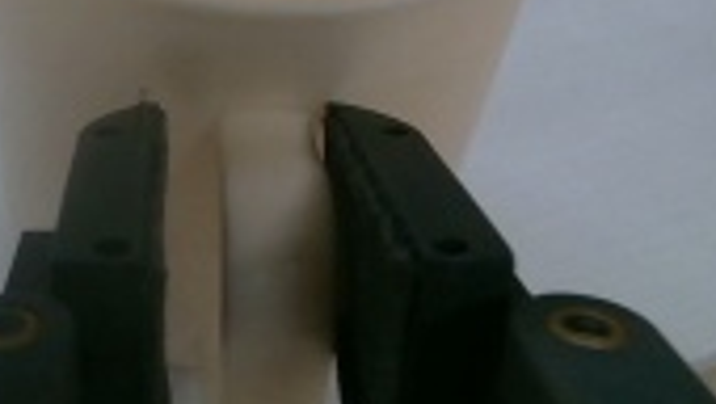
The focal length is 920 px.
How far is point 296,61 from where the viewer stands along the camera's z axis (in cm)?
9.3

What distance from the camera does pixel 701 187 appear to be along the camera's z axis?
0.722ft

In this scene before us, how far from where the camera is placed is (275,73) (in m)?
0.094

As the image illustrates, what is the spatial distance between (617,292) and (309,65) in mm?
123

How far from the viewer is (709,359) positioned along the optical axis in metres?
0.199

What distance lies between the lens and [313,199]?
3.55 inches

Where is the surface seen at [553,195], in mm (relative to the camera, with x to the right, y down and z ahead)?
(40, -2, 211)

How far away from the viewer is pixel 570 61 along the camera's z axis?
237 millimetres

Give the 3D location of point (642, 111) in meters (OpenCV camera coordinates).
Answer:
(0.064, -0.022, 0.230)

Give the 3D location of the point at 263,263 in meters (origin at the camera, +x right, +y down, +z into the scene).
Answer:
(-0.009, 0.006, 0.088)

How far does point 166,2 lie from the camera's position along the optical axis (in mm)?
87

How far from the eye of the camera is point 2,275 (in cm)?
17.2

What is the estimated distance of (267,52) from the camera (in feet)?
0.302
